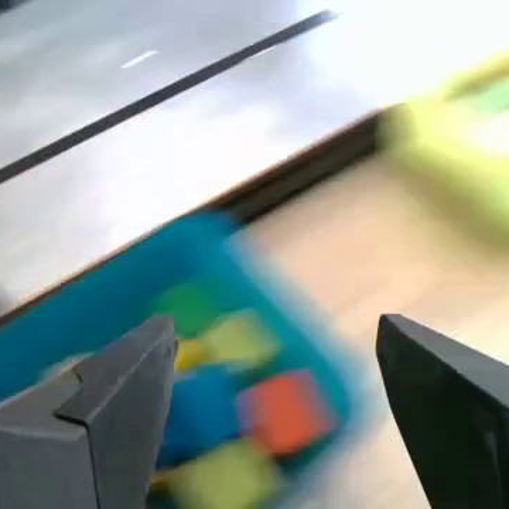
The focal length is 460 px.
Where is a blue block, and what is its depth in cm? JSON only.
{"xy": [201, 422], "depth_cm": 18.6}
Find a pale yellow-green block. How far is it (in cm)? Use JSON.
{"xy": [239, 341], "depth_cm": 22.1}
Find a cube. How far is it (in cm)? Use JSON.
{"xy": [286, 412], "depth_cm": 18.9}
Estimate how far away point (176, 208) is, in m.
1.41
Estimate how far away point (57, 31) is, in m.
2.06
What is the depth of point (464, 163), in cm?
26.3
